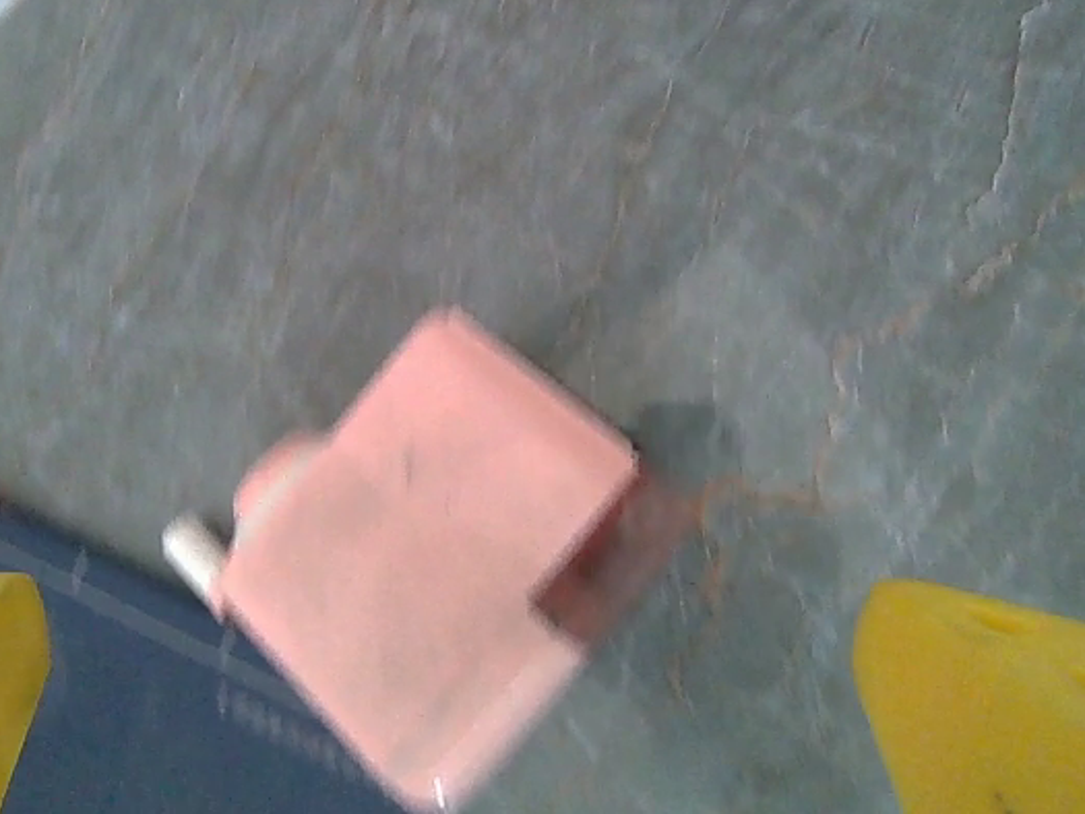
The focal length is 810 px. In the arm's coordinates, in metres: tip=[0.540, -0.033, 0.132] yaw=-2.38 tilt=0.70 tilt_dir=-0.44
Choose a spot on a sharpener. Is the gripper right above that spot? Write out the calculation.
Sharpener: at (422, 616)
Going straight down, the gripper lands at: (538, 565)
Error right in the image ~ -0.021 m
Error up in the image ~ -0.010 m
Image right, in the arm's axes = (cos(yaw), sin(yaw)) = (cos(-2.38), sin(-2.38)) = (-0.724, -0.690)
Image up, in the arm's axes = (-sin(yaw), cos(yaw)) = (0.690, -0.724)
Move = error right * image right + error up * image up = -0.021 * (-0.724, -0.690) + (-0.010) * (0.690, -0.724) = (0.008, 0.022) m
Target = tip + move = (0.540, -0.033) + (0.008, 0.022) = (0.548, -0.011) m
Distance to move = sqrt(0.008**2 + 0.022**2) = 0.023 m
Lined up (within 0.02 m)? 0.023 >= 0.02, so no
